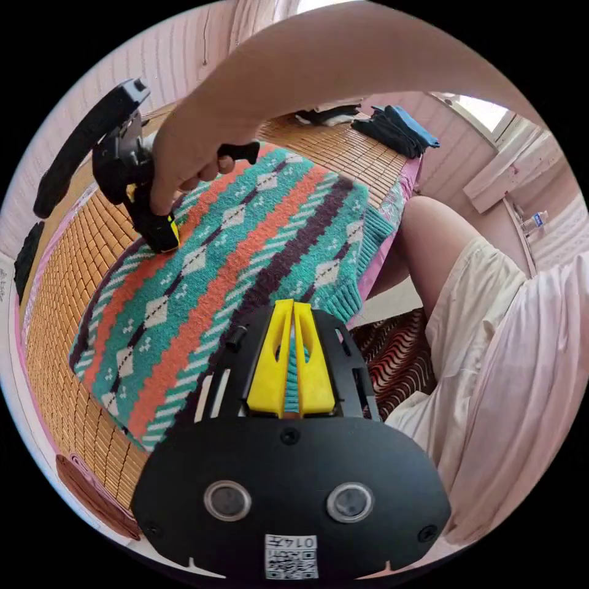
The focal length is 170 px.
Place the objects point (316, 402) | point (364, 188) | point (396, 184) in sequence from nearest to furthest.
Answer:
1. point (316, 402)
2. point (364, 188)
3. point (396, 184)

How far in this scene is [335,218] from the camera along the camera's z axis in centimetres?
26.8

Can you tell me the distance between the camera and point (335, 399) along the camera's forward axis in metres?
0.064

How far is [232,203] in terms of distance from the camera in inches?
9.54

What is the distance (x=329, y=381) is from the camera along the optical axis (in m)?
0.070

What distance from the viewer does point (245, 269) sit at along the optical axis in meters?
0.233

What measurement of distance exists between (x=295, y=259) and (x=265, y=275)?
0.048 metres

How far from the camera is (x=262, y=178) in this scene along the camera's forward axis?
10.12 inches

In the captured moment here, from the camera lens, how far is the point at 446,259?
274 millimetres

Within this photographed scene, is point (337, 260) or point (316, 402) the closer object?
point (316, 402)

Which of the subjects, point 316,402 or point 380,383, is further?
point 380,383

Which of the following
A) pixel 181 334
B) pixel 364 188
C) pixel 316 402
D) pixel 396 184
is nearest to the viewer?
pixel 316 402

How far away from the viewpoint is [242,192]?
0.811ft

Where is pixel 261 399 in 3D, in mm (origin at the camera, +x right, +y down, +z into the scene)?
(-14, 39, 62)

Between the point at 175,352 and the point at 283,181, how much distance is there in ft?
1.056

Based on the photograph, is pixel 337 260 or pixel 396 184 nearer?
pixel 337 260

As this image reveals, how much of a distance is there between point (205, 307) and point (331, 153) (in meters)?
0.537

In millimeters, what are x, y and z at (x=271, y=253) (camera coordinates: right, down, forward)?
(-37, -67, 242)

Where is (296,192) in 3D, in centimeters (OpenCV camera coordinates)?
(-0.1, -18.7, 26.7)

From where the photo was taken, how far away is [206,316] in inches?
8.42

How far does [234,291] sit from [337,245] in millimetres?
168

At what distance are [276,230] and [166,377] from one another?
10.52 inches

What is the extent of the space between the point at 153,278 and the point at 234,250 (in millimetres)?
137
